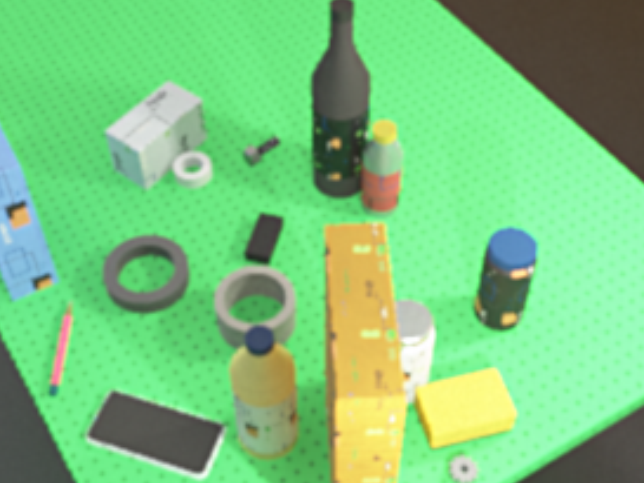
Prompt: whats closer to the camera the surface at (503, 427) or the surface at (470, 187)
Response: the surface at (503, 427)

Prompt: What's the z-distance of the box @ (362, 382) from the camera? (Unit: m)
Response: ~0.88 m

Prompt: Range to the block @ (265, 239)? (Unit: m)
Response: ~1.36 m

